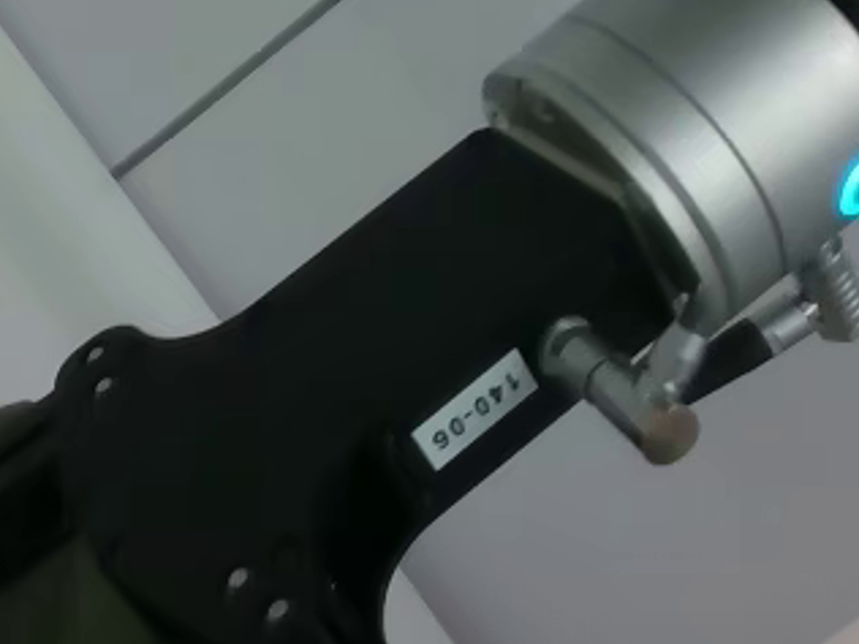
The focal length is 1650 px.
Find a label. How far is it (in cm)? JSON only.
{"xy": [493, 395], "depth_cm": 27.0}
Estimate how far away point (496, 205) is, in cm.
28.3
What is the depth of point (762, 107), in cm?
27.3
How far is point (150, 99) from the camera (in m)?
0.84
